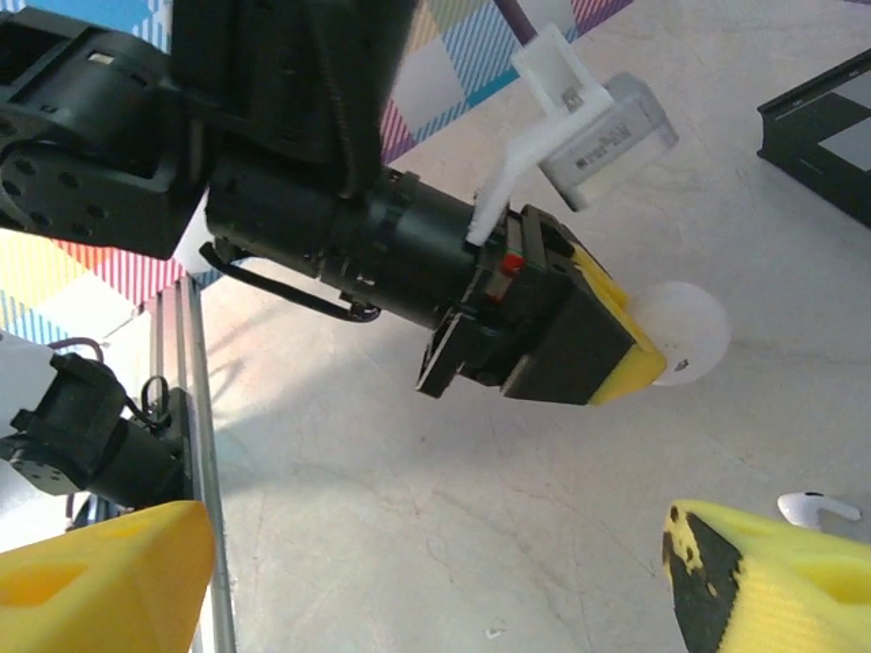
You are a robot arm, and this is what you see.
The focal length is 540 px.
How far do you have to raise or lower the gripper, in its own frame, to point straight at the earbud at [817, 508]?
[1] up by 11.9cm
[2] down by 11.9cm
2
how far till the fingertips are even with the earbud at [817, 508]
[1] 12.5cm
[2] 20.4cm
1
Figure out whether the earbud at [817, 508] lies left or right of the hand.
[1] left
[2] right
2
